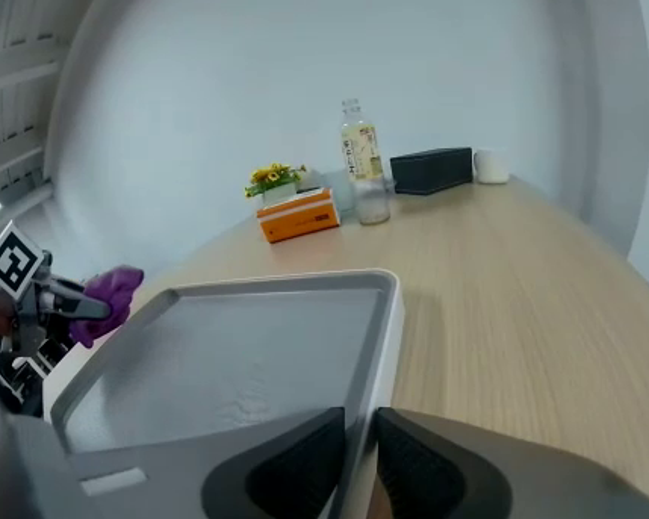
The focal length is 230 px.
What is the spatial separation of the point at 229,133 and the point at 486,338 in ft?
3.882

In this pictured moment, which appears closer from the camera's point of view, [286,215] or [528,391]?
[528,391]

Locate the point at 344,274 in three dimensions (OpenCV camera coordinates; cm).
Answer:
(1.7, 1.3, 20.0)

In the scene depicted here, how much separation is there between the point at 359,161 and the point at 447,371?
1.133 feet

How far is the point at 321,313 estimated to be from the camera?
17.9cm

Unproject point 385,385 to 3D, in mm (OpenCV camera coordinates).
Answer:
(32, 70, 111)

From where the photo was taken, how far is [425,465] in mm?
52

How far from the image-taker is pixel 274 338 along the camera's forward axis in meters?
0.170

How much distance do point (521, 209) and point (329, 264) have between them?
1.151 feet

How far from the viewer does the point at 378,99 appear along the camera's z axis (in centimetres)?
68.6

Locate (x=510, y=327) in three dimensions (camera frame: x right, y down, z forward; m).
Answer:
(0.136, 0.046, 0.128)

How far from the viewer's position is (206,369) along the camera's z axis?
0.164 meters

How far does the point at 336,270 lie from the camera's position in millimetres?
297

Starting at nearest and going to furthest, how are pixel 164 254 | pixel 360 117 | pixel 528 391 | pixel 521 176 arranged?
pixel 528 391
pixel 360 117
pixel 521 176
pixel 164 254

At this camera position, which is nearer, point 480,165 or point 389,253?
point 389,253

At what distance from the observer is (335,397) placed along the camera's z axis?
0.119 metres

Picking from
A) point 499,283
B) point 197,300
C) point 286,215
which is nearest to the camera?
point 499,283

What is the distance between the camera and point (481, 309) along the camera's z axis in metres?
0.155

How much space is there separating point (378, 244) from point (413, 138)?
56.9 cm

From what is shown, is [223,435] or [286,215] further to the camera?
[286,215]

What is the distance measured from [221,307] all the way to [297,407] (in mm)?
154

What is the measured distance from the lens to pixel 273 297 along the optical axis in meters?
0.223

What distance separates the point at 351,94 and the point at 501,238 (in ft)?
2.376
